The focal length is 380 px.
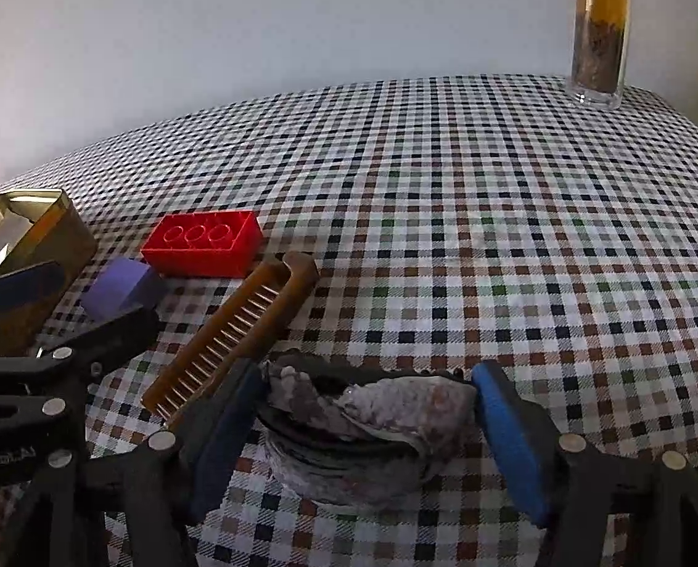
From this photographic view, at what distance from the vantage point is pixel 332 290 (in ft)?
0.58

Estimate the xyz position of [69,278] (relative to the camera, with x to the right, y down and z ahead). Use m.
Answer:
(-0.196, -0.001, 0.212)

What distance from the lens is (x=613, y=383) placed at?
0.393 ft

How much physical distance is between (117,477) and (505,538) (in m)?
0.11

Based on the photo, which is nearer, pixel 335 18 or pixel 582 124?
pixel 582 124

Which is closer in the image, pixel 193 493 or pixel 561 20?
pixel 193 493

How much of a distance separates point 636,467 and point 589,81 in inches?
13.91

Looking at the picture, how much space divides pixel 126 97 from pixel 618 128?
0.56 meters

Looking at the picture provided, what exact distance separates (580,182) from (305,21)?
0.31m

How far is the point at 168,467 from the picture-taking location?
67mm

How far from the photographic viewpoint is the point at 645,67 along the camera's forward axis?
28.7 centimetres

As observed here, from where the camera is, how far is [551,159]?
0.735 feet

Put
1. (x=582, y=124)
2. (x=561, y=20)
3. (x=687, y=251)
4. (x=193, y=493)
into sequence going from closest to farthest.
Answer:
1. (x=193, y=493)
2. (x=687, y=251)
3. (x=582, y=124)
4. (x=561, y=20)

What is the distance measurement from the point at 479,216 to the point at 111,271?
0.21m

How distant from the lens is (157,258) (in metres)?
0.19

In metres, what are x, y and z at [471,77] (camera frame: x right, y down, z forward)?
(0.129, -0.218, 0.343)

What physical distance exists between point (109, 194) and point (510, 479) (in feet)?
1.19

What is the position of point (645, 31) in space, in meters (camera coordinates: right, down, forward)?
(0.334, -0.282, 0.254)

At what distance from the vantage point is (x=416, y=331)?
0.507ft

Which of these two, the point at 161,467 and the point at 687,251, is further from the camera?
the point at 687,251

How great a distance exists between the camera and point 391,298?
0.551 feet

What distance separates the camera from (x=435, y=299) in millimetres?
164

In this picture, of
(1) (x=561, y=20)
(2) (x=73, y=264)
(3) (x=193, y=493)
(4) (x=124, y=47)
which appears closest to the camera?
(3) (x=193, y=493)
